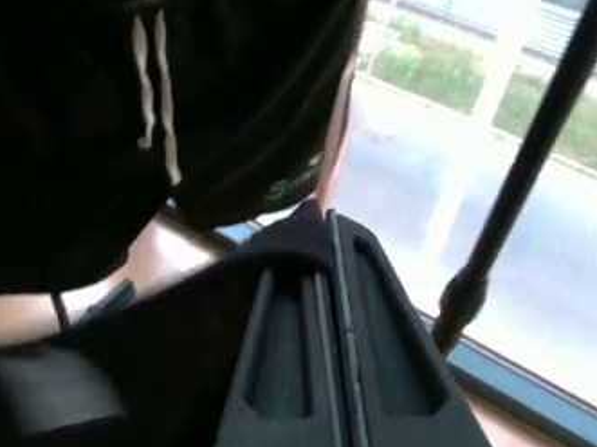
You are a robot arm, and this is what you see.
**Question:** Point (x=367, y=157) or point (x=520, y=31): which one is nearer the camera?
**Answer:** It's point (x=520, y=31).

**Question:** Please verify whether the lens is less than 3.2 metres from point (x=498, y=383). True or false?
**Answer:** True.

**Question:** What's the z-distance of point (x=424, y=164) from the camera?
**Answer:** Around 1.19 metres.

**Question:** How far away from the viewer does point (x=377, y=175) sit?
**Answer:** Estimated at 1.27 metres.

**Question:** what depth is point (x=507, y=305) at
**Answer:** Somewhere near 1.31 metres.

**Question:** Does point (x=590, y=301) fall at a range of less than 0.69 metres from the camera? True or false?
**Answer:** False.

**Question:** Compute the norm of the vector from point (x=498, y=383) to point (x=367, y=157).
**Answer:** It's about 0.60 metres.

**Question:** From point (x=424, y=164), how far is point (x=590, y=301)?
**Answer:** About 0.43 metres apart.

